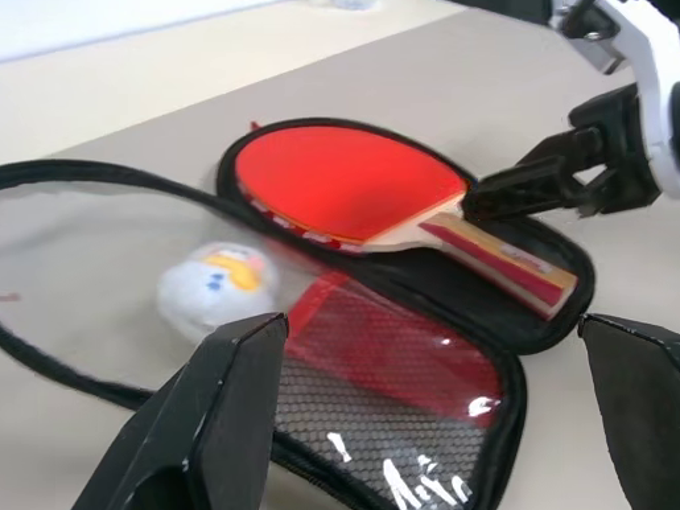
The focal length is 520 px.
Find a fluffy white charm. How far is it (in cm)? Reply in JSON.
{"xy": [227, 283], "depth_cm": 25.2}
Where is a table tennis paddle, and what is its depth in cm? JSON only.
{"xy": [407, 210], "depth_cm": 34.8}
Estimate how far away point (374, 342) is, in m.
0.259
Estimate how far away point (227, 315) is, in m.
0.248
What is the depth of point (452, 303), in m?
0.290
